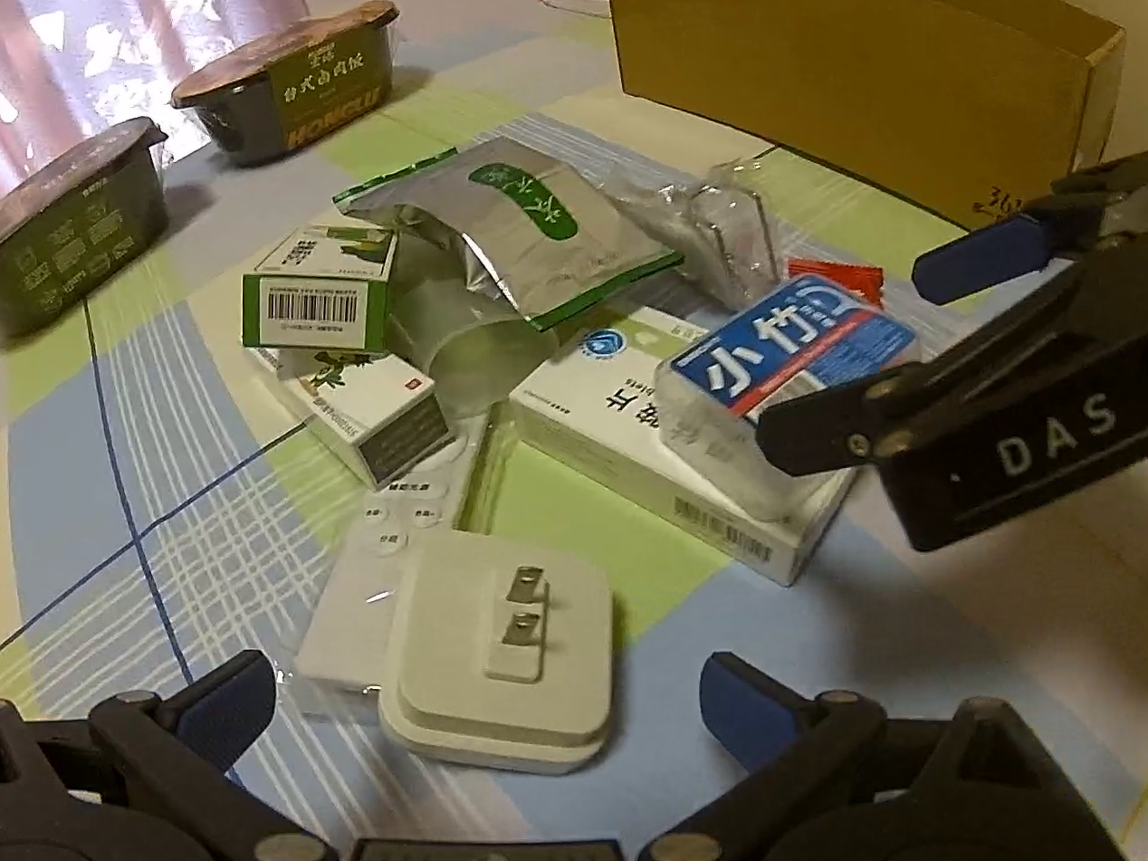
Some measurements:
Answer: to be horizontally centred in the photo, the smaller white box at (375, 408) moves right.
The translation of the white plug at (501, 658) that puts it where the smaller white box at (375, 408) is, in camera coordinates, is 4.3 cm to the left, 7.2 cm up and 6.8 cm forward.
